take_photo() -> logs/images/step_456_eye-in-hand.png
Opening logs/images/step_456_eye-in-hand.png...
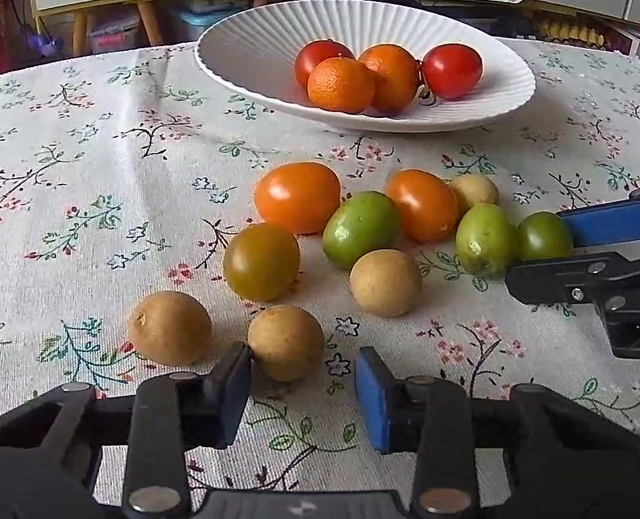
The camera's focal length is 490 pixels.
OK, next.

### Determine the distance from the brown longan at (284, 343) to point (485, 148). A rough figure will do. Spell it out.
Seven inches.

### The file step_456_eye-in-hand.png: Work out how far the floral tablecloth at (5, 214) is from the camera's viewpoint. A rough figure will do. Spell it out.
Eight inches.

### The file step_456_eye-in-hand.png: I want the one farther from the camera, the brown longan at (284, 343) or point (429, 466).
The brown longan at (284, 343).

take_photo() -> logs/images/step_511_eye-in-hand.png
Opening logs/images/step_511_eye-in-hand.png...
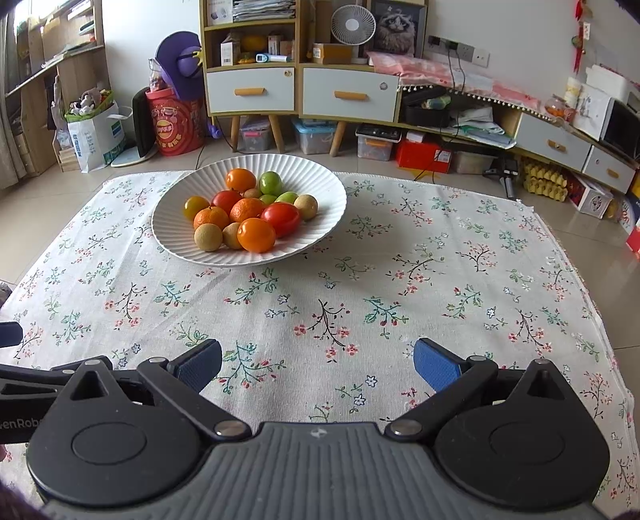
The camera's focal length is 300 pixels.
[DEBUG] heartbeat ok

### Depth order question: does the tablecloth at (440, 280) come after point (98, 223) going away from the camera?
No.

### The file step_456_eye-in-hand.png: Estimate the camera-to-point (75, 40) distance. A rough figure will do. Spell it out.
Forty inches.

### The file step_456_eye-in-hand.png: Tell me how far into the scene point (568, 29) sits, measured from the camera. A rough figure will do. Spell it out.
Fifty-two inches.

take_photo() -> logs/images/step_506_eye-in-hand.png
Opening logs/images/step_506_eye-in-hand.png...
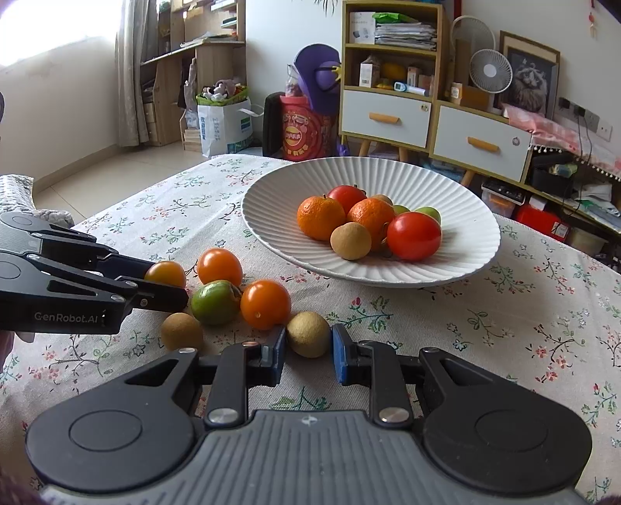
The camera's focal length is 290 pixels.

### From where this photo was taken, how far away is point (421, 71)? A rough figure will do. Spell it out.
Thirty-seven inches.

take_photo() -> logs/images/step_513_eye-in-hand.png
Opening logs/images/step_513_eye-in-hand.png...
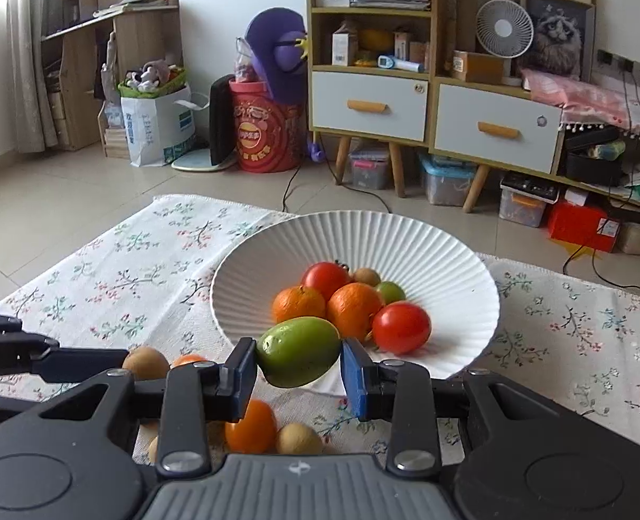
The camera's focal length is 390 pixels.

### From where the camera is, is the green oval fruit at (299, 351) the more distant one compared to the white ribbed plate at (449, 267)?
No.

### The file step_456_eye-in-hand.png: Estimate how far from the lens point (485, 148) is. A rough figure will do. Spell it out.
Eleven inches.

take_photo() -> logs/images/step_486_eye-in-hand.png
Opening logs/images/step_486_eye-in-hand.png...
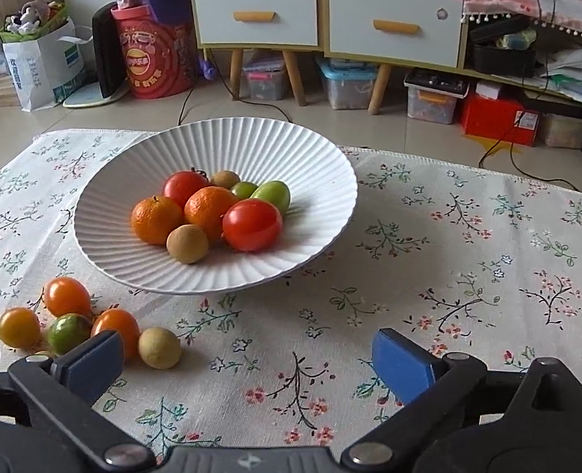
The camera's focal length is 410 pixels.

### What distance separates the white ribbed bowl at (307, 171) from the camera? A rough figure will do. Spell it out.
Thirteen inches.

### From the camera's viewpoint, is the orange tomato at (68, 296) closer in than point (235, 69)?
Yes.

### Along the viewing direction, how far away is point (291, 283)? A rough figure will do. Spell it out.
Eleven inches.

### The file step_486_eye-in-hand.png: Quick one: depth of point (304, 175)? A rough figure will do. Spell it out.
Thirteen inches.

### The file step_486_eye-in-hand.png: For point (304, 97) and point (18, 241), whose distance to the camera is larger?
Point (304, 97).

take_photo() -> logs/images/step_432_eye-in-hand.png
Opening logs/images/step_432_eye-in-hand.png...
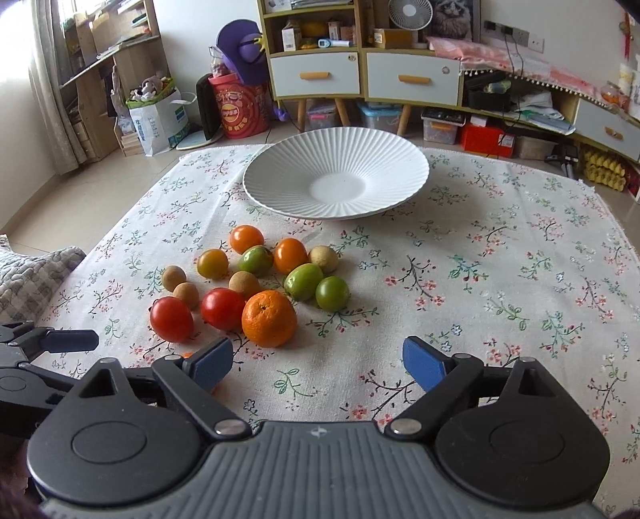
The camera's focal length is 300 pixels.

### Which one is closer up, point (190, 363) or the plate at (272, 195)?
Point (190, 363).

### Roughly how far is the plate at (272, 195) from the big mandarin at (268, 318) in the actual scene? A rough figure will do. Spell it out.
Six inches.

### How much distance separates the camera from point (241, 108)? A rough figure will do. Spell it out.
Forty-eight inches.

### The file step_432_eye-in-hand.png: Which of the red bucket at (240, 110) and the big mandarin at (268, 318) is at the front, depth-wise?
The big mandarin.

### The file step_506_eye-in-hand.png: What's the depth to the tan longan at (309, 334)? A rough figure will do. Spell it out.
Six inches.

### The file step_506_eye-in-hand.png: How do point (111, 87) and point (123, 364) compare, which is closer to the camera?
Point (123, 364).

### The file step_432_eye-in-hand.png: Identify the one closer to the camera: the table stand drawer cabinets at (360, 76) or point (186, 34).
The table stand drawer cabinets at (360, 76).

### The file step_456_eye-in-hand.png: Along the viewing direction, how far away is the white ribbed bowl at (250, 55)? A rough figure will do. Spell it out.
Twelve inches.

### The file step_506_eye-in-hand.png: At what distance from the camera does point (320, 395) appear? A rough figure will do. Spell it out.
Five inches.

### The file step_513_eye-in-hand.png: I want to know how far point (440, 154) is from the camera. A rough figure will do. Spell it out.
Forty-two inches.

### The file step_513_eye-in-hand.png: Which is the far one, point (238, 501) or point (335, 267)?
Point (335, 267).

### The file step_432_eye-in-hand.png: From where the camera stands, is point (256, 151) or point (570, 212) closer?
Point (570, 212).

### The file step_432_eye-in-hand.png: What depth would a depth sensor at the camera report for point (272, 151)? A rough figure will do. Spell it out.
Fourteen inches.

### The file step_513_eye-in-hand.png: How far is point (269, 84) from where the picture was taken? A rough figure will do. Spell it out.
Forty-seven inches.

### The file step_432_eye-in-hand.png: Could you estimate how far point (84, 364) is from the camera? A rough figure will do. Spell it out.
Nine inches.

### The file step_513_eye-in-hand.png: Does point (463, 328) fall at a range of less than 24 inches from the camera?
Yes.

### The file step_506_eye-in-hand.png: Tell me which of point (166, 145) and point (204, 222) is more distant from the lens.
Point (166, 145).

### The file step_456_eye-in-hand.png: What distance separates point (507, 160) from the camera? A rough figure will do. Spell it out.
Ten inches.

